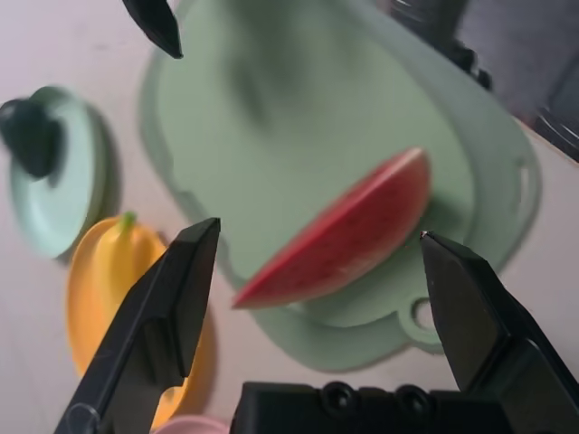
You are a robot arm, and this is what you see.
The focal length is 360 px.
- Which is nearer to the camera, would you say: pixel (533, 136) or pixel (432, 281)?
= pixel (432, 281)
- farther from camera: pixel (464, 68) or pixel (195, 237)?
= pixel (464, 68)
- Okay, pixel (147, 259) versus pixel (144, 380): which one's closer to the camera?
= pixel (144, 380)
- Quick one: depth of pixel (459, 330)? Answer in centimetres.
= 9.4
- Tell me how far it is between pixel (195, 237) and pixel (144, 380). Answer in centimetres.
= 4.0
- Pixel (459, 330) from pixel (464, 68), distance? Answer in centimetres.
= 17.1
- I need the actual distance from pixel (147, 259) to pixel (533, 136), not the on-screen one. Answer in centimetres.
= 32.4
